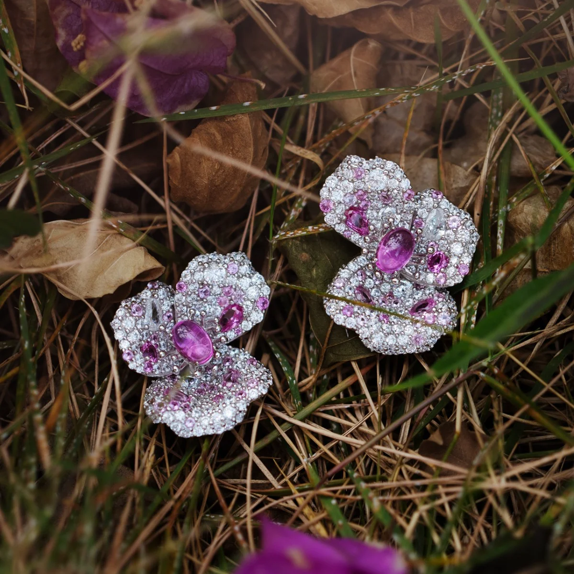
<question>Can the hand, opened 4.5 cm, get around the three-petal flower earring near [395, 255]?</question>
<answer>Yep.</answer>
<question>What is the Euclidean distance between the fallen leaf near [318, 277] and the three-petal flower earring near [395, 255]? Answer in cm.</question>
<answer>1.2 cm.</answer>
